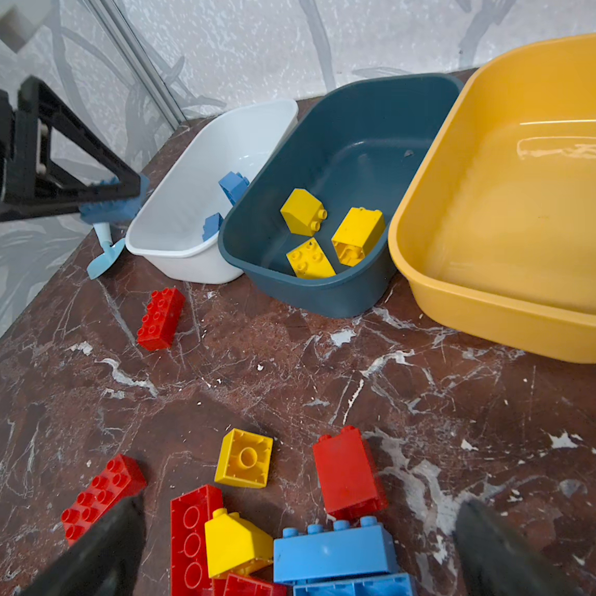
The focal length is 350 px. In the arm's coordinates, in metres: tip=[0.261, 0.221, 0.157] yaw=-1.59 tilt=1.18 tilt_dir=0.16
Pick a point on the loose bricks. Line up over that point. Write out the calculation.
Loose bricks: at (333, 551)
Spot straight below the gripper: (383, 561)
Error right in the image ≈ -0.027 m
Error up in the image ≈ 0.005 m
Image right, in the arm's axes = (cos(yaw), sin(yaw)) = (cos(-1.59), sin(-1.59)) = (-0.019, -1.000)
Image up, in the arm's axes = (-sin(yaw), cos(yaw)) = (1.000, -0.019)
Move = error right * image right + error up * image up = -0.027 * (-0.019, -1.000) + 0.005 * (1.000, -0.019) = (0.006, 0.027) m
New position = tip + move = (0.261, 0.221) + (0.006, 0.027) = (0.267, 0.248) m
Distance to move = sqrt(0.006^2 + 0.027^2) = 0.028 m
Lined up to begin with (within 0.02 m)? 0.028 >= 0.02, so no
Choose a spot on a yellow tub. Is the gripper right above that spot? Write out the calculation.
Yellow tub: at (573, 147)
Spot straight below the gripper: (383, 561)
Error right in the image ≈ 0.203 m
Error up in the image ≈ 0.267 m
Image right, in the arm's axes = (cos(yaw), sin(yaw)) = (cos(-1.59), sin(-1.59)) = (-0.019, -1.000)
Image up, in the arm's axes = (-sin(yaw), cos(yaw)) = (1.000, -0.019)
Move = error right * image right + error up * image up = 0.203 * (-0.019, -1.000) + 0.267 * (1.000, -0.019) = (0.263, -0.208) m
New position = tip + move = (0.261, 0.221) + (0.263, -0.208) = (0.524, 0.013) m
Distance to move = sqrt(0.263^2 + (-0.208)^2) = 0.335 m
Lined up (within 0.02 m)? 0.335 >= 0.02, so no
